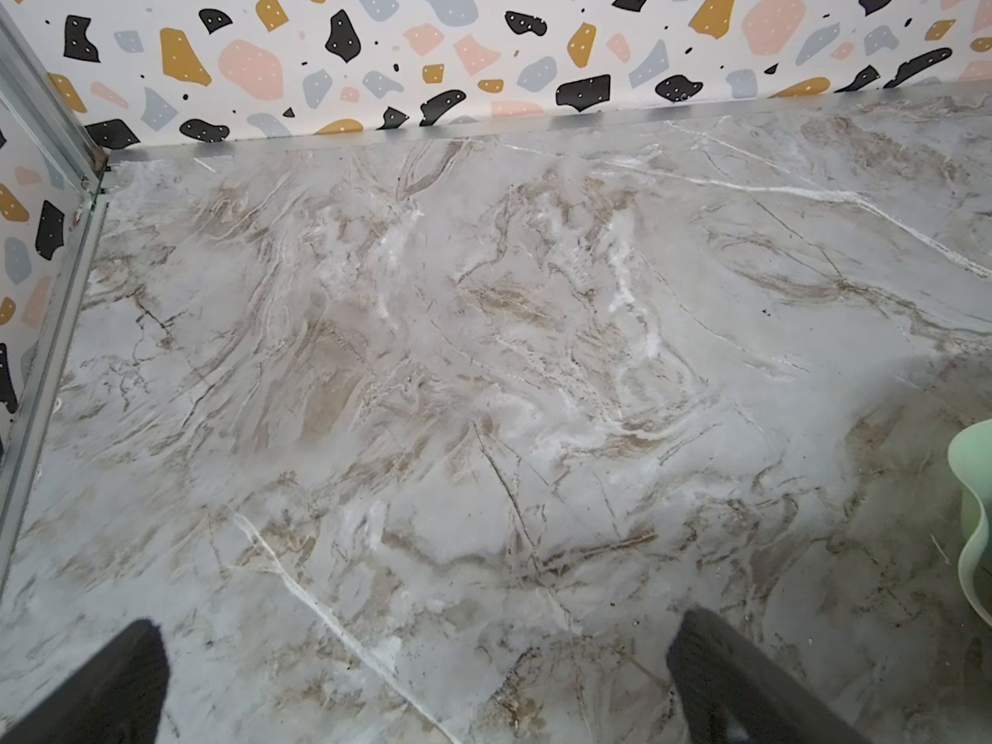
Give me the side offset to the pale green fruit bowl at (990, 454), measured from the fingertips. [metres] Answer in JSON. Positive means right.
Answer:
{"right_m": 0.350}
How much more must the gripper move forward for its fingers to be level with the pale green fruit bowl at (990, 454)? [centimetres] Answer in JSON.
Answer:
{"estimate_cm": 19.0}
